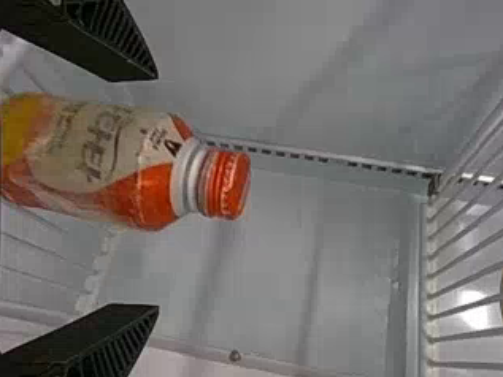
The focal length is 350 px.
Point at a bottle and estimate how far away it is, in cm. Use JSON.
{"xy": [113, 163], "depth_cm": 15.8}
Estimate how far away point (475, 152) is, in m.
0.243
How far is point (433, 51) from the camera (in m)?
0.206
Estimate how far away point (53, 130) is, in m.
0.164
